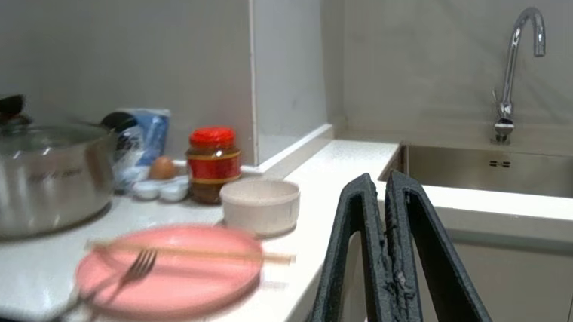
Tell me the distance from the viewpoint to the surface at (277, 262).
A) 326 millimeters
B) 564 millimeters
B)

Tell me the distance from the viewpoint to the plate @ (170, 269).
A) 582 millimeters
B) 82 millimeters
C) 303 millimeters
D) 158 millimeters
A)

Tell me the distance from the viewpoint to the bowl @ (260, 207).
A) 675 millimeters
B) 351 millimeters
A)

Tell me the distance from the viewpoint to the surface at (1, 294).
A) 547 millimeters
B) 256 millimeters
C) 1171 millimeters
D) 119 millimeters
A)

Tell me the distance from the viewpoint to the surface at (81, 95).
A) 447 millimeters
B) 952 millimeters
B)

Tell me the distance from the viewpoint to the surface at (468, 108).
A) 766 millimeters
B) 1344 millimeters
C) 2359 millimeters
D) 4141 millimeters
B)

